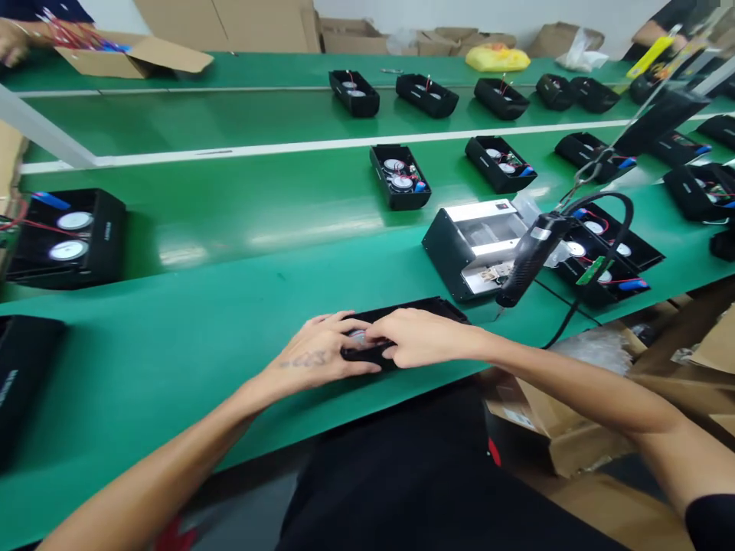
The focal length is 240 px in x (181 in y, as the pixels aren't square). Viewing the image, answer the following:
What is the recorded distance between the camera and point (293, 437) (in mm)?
342

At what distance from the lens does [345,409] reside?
351mm

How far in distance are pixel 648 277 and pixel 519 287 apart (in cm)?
46.1

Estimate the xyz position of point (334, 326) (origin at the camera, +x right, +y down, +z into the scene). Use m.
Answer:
(-0.041, 0.088, 0.321)

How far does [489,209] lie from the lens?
14.45 inches

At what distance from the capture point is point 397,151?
0.581m

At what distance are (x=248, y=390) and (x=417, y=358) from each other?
0.172 metres

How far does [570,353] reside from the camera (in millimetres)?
742

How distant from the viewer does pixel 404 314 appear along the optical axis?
282mm

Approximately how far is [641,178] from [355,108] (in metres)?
0.956

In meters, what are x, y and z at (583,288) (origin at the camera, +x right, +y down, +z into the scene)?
(0.469, 0.037, 0.466)

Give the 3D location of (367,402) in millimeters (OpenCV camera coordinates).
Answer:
(1, 245, 353)

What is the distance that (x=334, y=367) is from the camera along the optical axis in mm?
274

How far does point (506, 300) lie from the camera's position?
0.358m

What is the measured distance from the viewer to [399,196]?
53.5 centimetres

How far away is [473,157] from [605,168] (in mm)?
411
